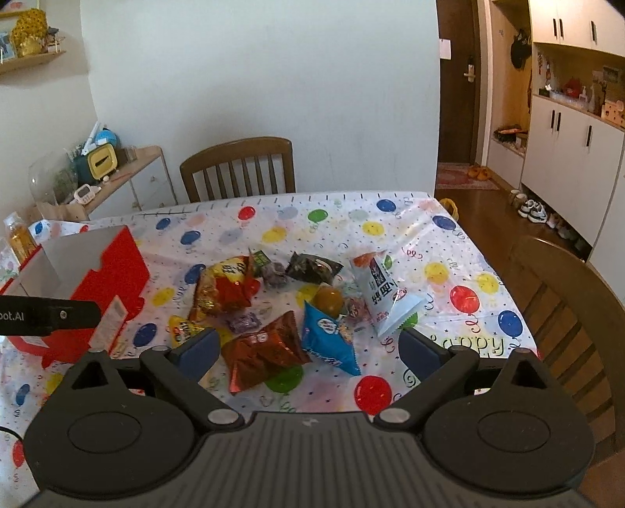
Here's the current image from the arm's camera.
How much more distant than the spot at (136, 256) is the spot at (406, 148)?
759 millimeters
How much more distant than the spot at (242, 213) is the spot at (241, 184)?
562 millimeters
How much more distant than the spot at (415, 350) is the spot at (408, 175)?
1155 millimeters
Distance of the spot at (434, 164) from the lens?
1225 millimeters
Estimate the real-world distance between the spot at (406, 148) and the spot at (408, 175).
131 millimeters
